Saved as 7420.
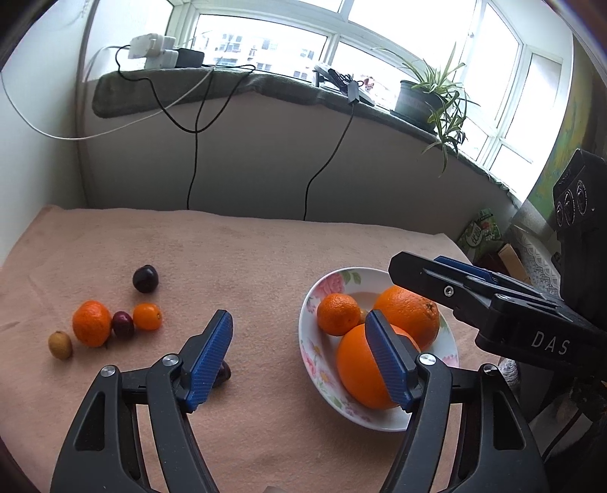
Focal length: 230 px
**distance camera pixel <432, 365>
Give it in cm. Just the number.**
6.7

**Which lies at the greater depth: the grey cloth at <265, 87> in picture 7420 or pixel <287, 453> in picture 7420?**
grey cloth at <265, 87> in picture 7420

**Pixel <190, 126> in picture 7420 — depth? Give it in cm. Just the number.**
32.5

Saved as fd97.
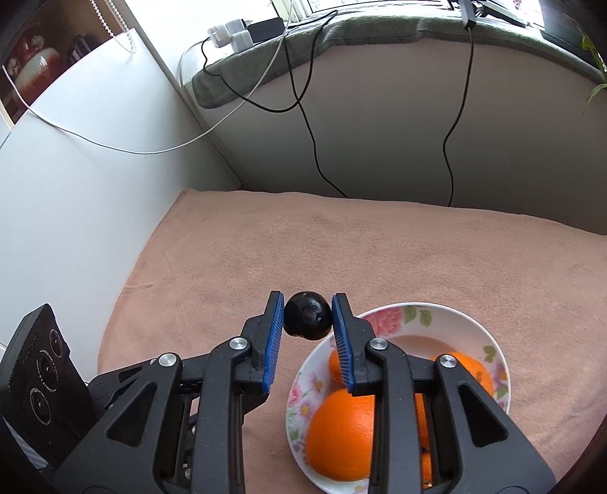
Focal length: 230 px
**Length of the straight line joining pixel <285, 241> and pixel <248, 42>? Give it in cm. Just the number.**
35.2

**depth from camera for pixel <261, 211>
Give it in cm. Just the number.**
32.9

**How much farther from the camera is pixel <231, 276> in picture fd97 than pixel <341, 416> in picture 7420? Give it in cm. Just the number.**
12.9

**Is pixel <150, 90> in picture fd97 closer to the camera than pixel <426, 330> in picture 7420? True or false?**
False

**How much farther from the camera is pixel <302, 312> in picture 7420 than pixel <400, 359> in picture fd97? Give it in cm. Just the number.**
12.7

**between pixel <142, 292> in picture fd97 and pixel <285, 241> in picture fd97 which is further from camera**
pixel <142, 292> in picture fd97

